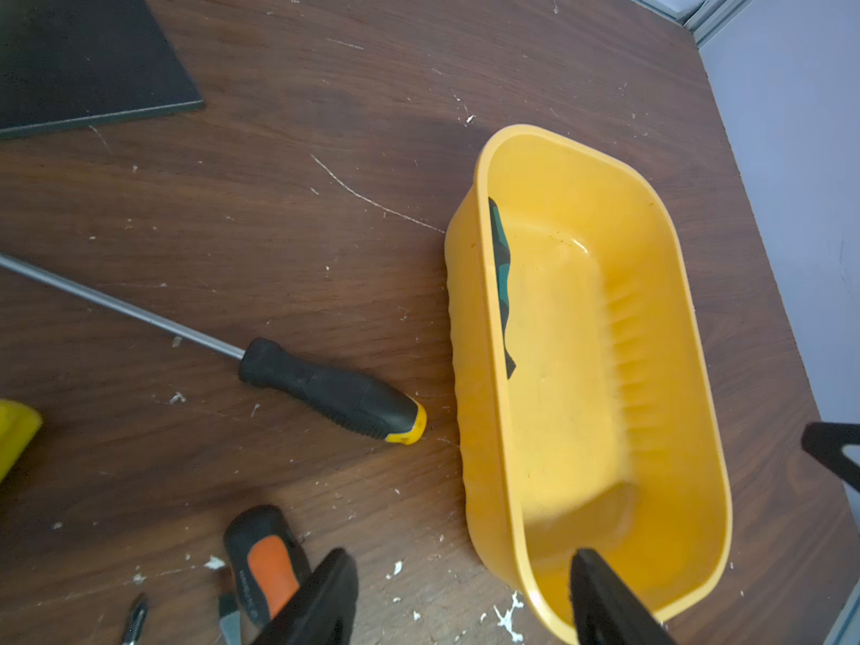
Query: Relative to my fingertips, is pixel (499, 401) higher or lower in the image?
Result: Higher.
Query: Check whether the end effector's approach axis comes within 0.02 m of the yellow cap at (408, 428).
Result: No.
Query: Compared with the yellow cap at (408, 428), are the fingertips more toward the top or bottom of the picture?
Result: Bottom.
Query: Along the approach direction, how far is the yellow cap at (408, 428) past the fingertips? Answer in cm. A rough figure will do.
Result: Around 8 cm.
